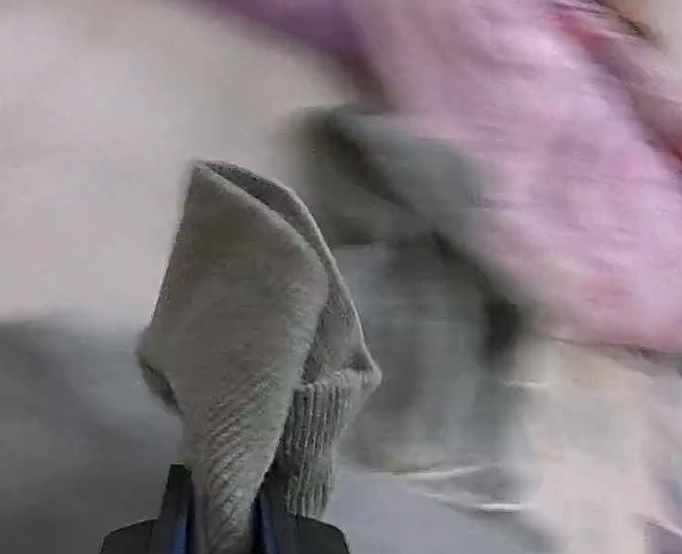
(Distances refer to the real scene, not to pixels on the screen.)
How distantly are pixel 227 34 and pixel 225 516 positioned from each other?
386 millimetres

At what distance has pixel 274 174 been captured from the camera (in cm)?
34.8

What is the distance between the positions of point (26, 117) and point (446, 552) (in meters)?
0.33

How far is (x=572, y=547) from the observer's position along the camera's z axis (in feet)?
1.24

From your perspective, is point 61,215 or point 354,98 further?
point 354,98

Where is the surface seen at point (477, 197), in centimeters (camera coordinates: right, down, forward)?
(11.0, -6.4, 44.3)

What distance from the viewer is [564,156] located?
56.7 centimetres

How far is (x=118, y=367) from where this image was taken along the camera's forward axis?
0.719 feet

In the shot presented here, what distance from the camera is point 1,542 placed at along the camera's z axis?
154mm

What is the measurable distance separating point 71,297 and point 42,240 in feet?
0.10

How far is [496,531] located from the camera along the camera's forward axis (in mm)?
326

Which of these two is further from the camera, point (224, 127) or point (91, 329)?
point (224, 127)

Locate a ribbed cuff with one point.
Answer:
(316, 431)

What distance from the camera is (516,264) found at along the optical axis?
0.51 meters

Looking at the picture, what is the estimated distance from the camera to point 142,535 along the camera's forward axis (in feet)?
0.27

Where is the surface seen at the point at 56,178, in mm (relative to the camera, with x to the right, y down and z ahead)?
(-134, -51, 247)

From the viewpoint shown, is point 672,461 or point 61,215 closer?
point 61,215

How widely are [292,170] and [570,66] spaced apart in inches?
15.66
